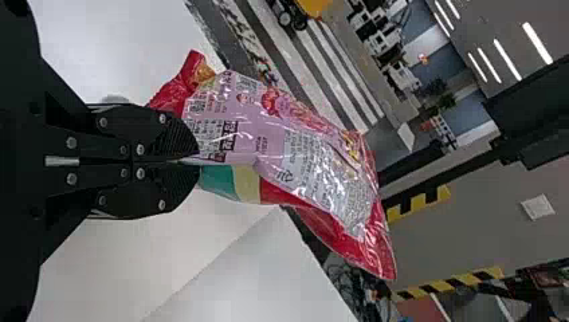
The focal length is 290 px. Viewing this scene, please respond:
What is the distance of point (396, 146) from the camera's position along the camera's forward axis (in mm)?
5328

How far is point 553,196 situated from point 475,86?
12.22m

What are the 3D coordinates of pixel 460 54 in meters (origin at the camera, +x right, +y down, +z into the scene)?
(6.881, -4.229, 11.581)

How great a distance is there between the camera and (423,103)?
12.70 meters

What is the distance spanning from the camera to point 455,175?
46.93 inches

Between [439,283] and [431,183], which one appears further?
[439,283]

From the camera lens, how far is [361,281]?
2.02 metres

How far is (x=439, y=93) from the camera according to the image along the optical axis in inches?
486.76

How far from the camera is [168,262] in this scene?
31.2 cm

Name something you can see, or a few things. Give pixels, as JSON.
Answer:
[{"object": "snack bag", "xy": [289, 154]}]

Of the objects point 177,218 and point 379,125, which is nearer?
point 177,218

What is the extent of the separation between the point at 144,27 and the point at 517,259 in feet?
7.61

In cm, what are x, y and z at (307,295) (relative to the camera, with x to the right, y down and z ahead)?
(3.3, 24.2, 51.5)

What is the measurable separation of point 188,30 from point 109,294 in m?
0.48

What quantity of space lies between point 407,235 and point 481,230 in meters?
0.46

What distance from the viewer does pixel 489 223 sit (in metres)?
1.86

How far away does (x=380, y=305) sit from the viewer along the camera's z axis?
199.7 centimetres

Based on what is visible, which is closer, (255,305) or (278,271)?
(255,305)
